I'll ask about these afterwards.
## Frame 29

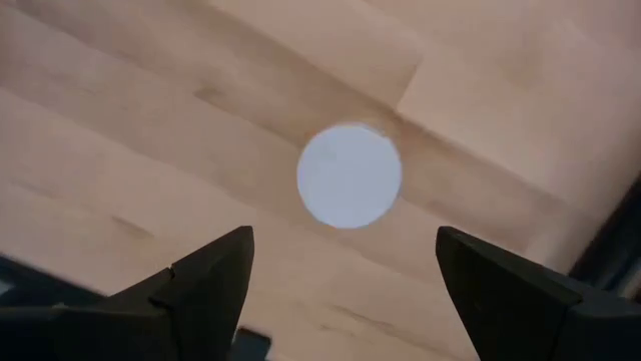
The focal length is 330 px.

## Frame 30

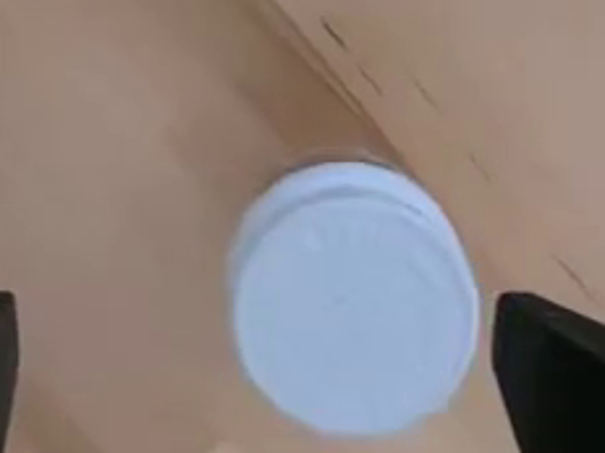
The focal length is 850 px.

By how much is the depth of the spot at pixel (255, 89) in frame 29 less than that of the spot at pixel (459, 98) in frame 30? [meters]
0.047 m
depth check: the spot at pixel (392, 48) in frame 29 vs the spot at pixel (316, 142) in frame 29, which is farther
The spot at pixel (392, 48) in frame 29
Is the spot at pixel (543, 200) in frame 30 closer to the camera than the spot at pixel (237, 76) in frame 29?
No
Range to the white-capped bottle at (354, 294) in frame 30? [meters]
0.151 m
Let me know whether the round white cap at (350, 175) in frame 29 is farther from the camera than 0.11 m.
Yes
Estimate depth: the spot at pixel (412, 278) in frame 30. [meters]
0.151 m
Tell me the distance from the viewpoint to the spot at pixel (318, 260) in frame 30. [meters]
0.150 m
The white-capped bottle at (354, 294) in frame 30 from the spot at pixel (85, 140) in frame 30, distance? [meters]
0.119 m
